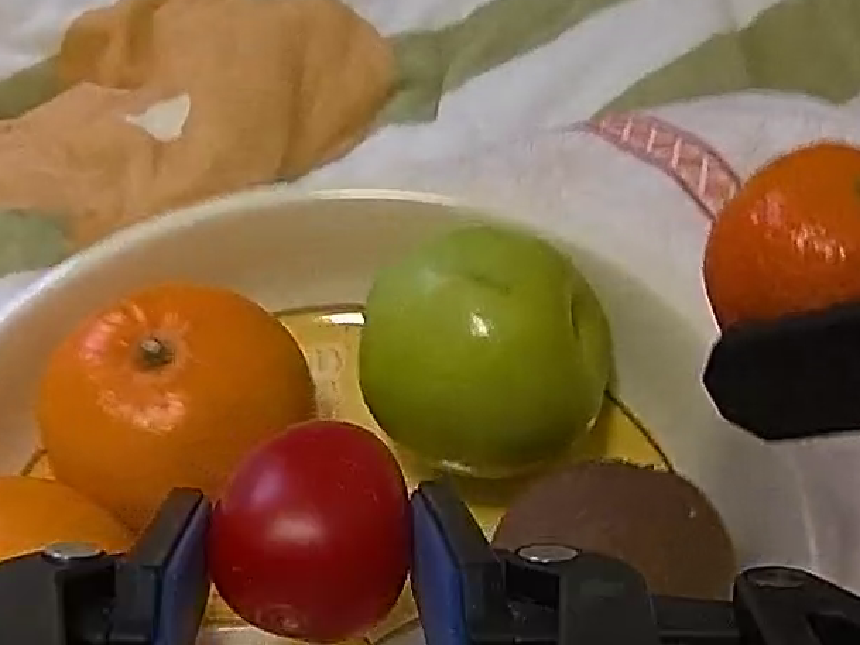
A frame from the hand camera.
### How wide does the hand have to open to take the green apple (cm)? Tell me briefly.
Approximately 5.2cm.

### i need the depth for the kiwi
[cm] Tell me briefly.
About 18.0cm from the camera.

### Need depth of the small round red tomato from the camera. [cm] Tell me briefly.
That's 14.7cm.

